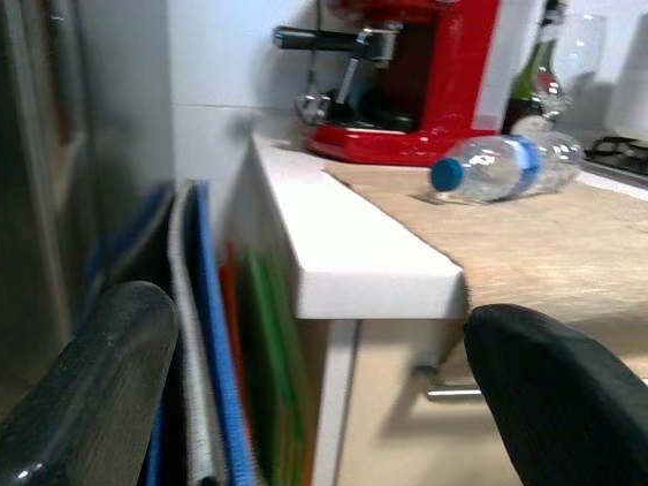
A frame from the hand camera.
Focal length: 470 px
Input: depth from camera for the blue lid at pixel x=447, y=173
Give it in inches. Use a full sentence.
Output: As far as I can tell, the blue lid at pixel x=447, y=173 is 16.1 in from the camera.
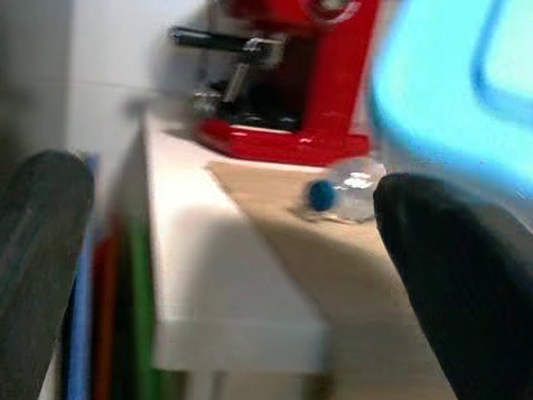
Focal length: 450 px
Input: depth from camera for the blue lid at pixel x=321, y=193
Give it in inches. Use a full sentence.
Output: As far as I can tell, the blue lid at pixel x=321, y=193 is 15.9 in from the camera.
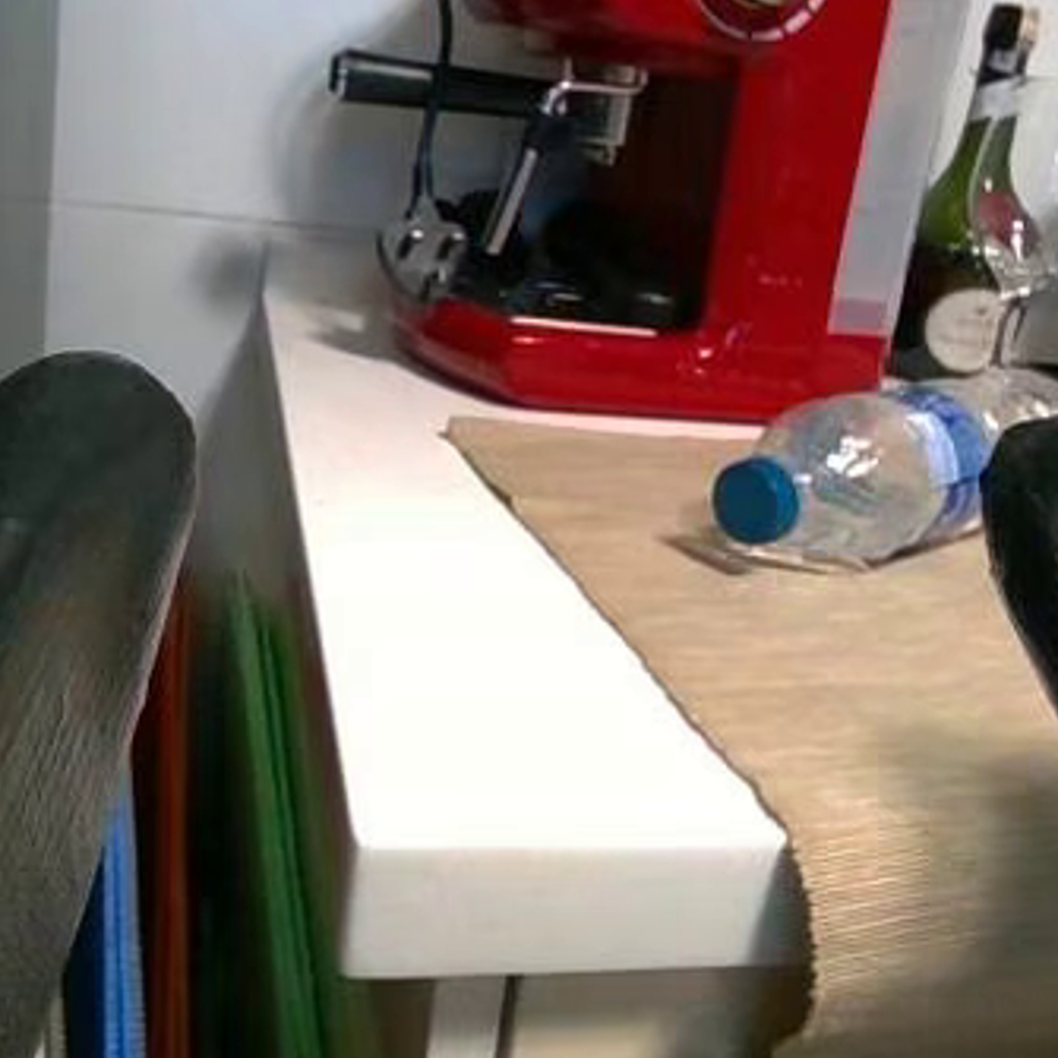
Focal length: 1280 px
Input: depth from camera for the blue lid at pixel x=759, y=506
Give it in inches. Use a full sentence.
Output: As far as I can tell, the blue lid at pixel x=759, y=506 is 16.9 in from the camera.
